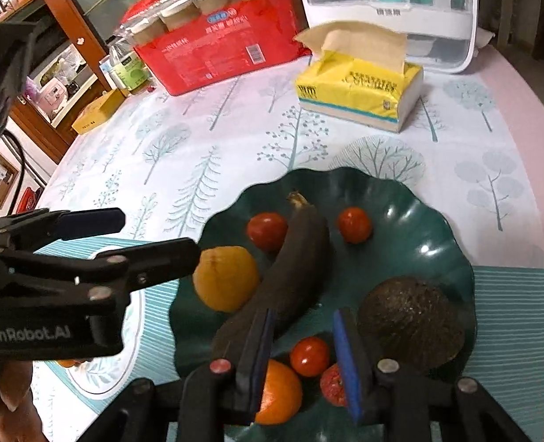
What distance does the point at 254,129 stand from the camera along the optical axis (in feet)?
1.126

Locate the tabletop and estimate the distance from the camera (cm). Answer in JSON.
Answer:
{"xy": [212, 139], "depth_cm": 36.2}

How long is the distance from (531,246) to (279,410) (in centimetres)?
25.1

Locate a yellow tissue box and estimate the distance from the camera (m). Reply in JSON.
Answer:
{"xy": [354, 90], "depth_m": 0.256}

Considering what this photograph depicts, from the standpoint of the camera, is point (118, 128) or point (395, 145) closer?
point (395, 145)

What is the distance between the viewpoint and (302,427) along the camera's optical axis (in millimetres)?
147

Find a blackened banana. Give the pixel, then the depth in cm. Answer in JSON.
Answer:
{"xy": [296, 267], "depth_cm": 18.5}

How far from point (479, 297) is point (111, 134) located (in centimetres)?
71.3

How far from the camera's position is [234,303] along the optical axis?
187 millimetres

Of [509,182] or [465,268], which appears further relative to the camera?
[509,182]

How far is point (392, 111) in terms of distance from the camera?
9.58 inches

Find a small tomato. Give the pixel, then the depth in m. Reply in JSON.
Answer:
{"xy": [310, 356], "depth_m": 0.157}

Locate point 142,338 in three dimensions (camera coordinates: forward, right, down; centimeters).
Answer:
(23.8, -13.8, 11.7)

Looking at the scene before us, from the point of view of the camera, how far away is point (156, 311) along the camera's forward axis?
0.249 meters

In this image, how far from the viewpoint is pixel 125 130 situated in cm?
51.1

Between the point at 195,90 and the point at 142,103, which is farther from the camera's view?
the point at 142,103

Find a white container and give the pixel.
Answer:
(389, 7)

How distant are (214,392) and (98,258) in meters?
0.065

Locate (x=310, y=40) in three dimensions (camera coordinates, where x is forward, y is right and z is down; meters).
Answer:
(0.263, 0.038, -0.213)

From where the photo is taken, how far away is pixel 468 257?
0.582 feet

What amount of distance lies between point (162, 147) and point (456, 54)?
47.4cm

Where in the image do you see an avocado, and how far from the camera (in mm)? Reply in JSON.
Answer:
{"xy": [412, 324], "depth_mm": 124}

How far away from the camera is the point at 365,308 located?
5.71 inches
